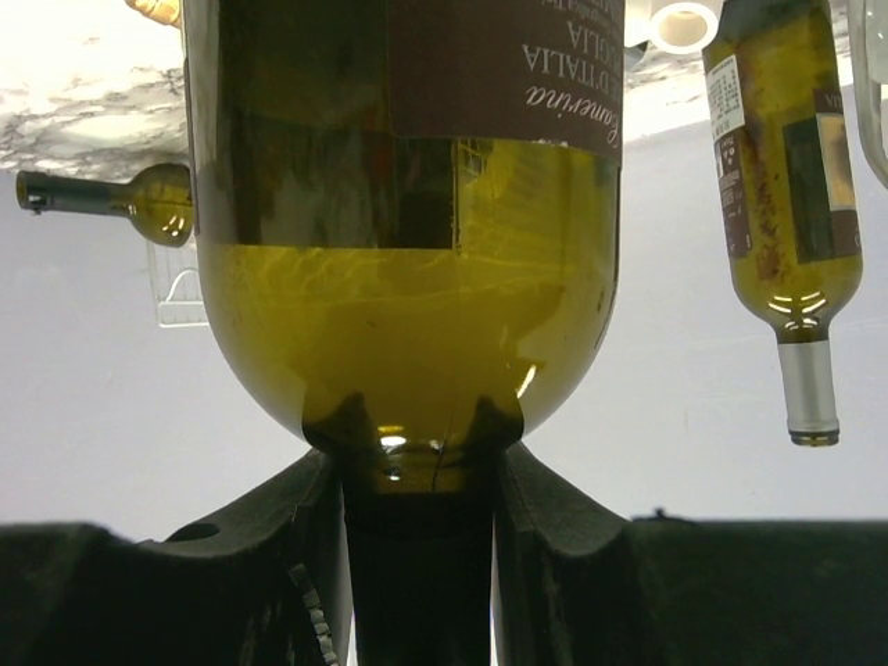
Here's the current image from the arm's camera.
- If the gripper swept sideways toward the wine bottle located at <772, 68>, which of its sides, right or left, would the gripper reach first, as seen from the camera?
A) right B) left
- B) left
- Which edge of the image, right or left, is the gripper closer to than the silver cap located at <806, 361> is?
A) left B) right
- A) left
- If this image were rotated 180 degrees, which side of the gripper would the wine bottle located at <772, 68> be on, right or left?
A) left B) right
- A) left
- After spinning the image a half circle, would the silver cap located at <806, 361> lie right or left of centre?
A) left B) right
- A) left
